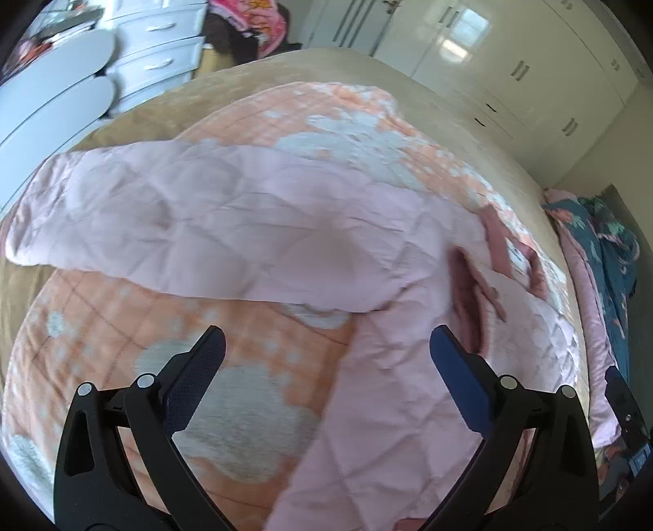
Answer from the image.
Between pixel column 268, row 327 and pixel column 143, row 183, what's the distance? Report lengths in m. Answer: 0.209
Is pixel column 211, row 146 more than 0.14 m from where the picture was taken? Yes or no? Answer: yes
So how far away from us is pixel column 379, row 354 in this picture? Report lengths in m. Answer: 0.203
Work out how far pixel column 143, row 183 is from the camera's viewpoint. Report lengths in m. Answer: 0.215
Please report the distance between the lens and pixel column 268, row 327. Report lengths in m. Answer: 0.204
Please report the distance between the lens and pixel column 238, row 174. Report lengths in m. Answer: 0.272
